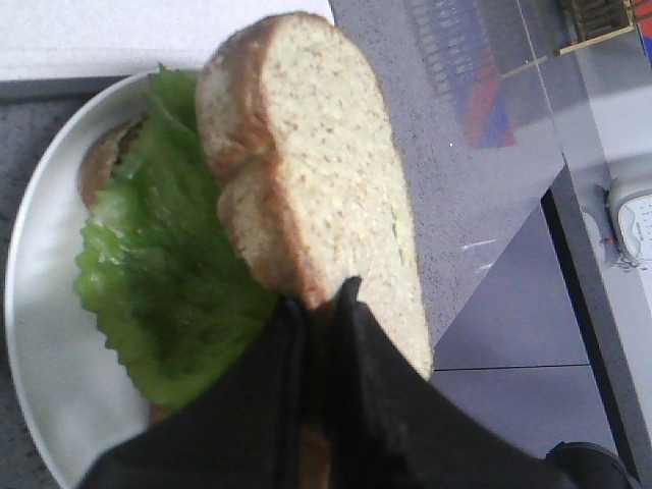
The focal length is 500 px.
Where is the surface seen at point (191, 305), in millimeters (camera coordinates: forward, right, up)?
(157, -43, -26)

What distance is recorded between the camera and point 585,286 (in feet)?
3.48

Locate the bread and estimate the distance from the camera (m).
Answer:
[326, 183], 0.122 m

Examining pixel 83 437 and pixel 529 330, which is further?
pixel 529 330

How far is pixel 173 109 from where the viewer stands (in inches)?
6.56

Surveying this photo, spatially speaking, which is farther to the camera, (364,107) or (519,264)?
(519,264)

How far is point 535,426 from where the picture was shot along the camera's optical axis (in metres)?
1.15

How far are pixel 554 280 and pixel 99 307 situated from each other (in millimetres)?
1080

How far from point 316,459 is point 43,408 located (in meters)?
0.08

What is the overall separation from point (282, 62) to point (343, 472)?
0.09 meters

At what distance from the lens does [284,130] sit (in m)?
0.11

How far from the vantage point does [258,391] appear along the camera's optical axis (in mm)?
77

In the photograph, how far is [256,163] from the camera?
0.359ft

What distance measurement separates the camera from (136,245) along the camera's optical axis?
15.3cm

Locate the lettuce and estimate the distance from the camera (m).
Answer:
(164,275), 0.155 m

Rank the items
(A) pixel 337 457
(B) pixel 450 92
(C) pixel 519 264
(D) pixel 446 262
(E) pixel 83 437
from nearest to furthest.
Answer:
(A) pixel 337 457
(E) pixel 83 437
(D) pixel 446 262
(B) pixel 450 92
(C) pixel 519 264

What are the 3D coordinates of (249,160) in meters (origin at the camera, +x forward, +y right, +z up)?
(0.111, -0.017, 0.014)

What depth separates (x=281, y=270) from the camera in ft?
0.36

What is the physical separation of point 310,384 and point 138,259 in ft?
0.24
